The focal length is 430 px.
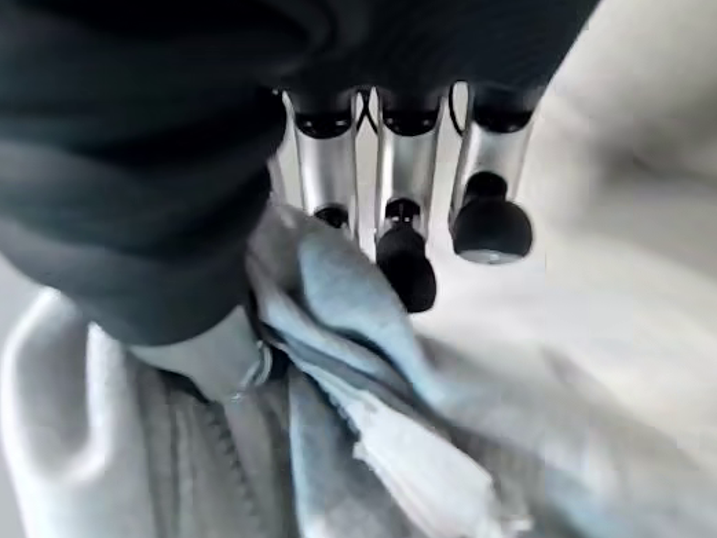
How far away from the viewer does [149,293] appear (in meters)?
0.082

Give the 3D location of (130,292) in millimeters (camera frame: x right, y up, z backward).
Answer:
(-43, -4, -81)

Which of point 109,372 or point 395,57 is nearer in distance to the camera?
point 395,57

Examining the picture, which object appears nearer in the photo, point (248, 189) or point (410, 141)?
point (248, 189)

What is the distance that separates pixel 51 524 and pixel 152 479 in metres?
0.020

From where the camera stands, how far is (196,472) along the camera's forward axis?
0.103 meters

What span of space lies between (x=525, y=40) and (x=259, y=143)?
0.047m

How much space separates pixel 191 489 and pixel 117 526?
0.017 meters

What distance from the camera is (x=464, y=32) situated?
7.0 centimetres

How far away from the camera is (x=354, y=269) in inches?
4.81

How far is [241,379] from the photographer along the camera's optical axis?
112mm

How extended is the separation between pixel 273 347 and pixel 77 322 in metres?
0.048

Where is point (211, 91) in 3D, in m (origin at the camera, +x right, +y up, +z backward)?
(-0.019, 0.023, -0.058)

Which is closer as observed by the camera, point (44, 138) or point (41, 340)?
point (44, 138)

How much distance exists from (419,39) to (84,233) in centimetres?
6.1

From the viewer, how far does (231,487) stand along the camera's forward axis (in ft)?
0.351

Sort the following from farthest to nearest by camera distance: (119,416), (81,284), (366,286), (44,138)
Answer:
(366,286) → (119,416) → (81,284) → (44,138)

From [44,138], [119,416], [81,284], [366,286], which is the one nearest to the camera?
[44,138]

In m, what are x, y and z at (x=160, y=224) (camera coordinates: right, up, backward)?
(-0.032, 0.007, -0.070)

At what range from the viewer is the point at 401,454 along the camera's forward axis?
11.6 cm

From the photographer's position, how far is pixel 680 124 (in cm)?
41.4

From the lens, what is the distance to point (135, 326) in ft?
0.294
